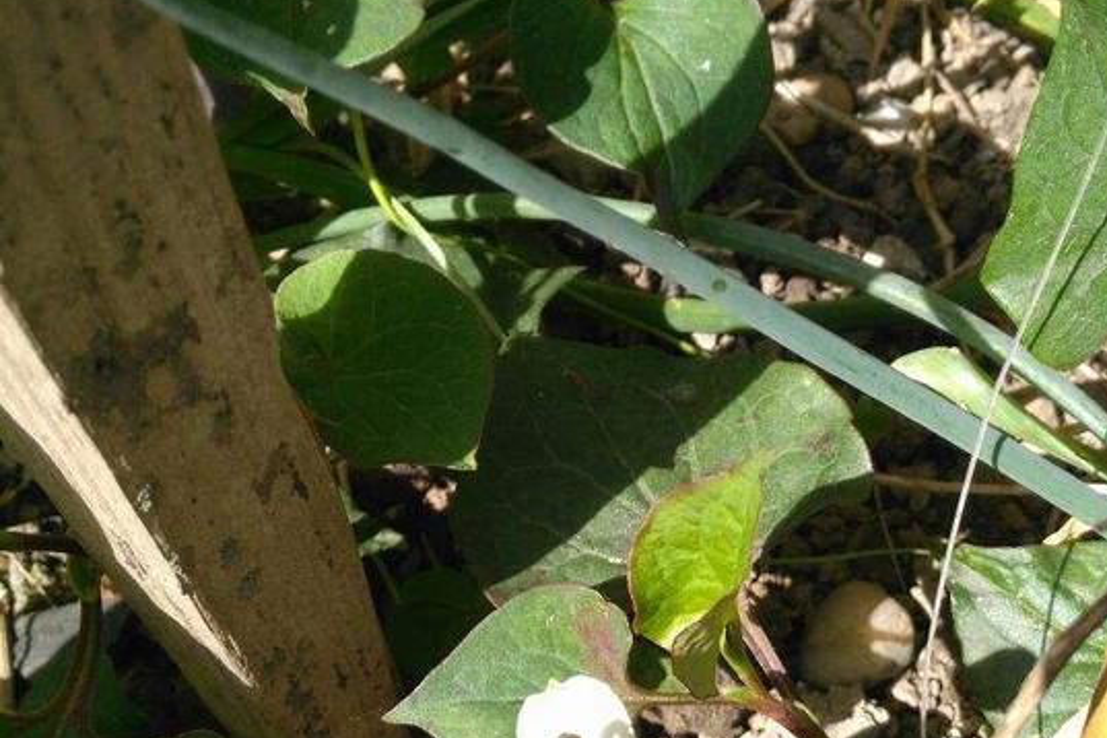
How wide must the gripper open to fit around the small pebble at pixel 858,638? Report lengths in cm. 1.3
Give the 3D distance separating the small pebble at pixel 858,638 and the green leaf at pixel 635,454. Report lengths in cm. 4.3
